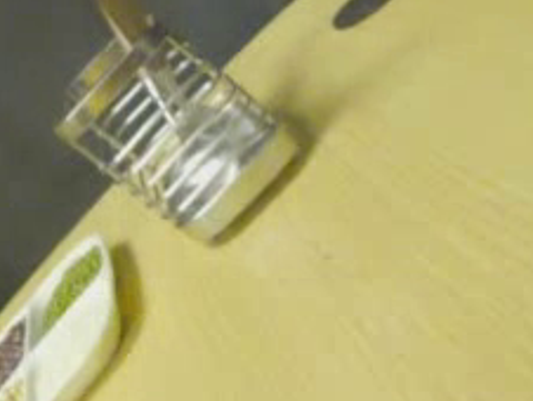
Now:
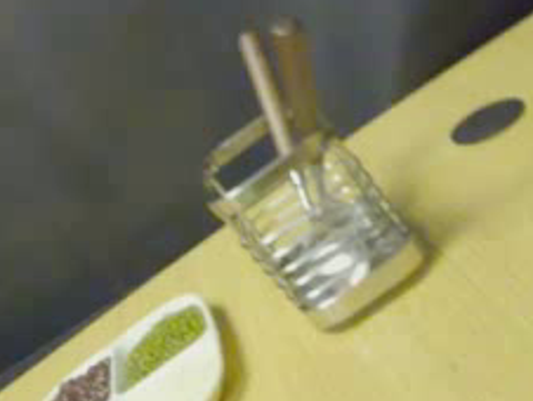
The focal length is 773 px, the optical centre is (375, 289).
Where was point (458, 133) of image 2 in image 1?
[339, 19]
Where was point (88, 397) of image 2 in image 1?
[8, 360]
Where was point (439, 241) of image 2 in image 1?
[317, 129]
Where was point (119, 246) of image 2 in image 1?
[42, 207]
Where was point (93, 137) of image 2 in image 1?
out of view
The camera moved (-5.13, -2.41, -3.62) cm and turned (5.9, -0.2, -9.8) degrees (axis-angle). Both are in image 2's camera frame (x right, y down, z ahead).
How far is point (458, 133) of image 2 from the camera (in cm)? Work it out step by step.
In image 1: (339, 19)
Lens distortion: too large to triangulate
Estimated depth ~ 55.8 cm
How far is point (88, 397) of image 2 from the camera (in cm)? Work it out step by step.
In image 1: (8, 360)
Lens distortion: too large to triangulate
Estimated depth ~ 48.4 cm
